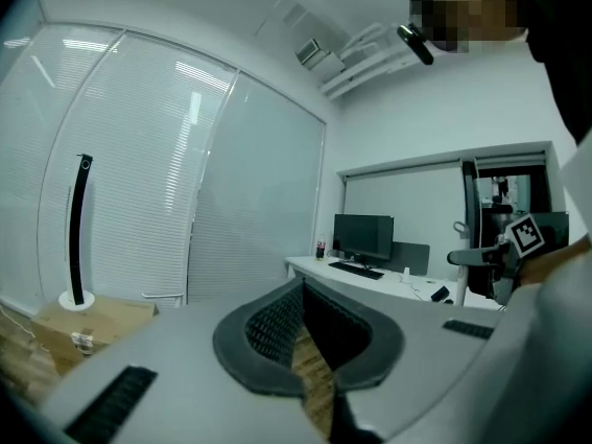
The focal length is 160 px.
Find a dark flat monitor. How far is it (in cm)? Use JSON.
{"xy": [363, 235], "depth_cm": 132.4}
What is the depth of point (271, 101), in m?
1.346
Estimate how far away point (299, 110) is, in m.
1.562
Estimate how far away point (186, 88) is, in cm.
85.6
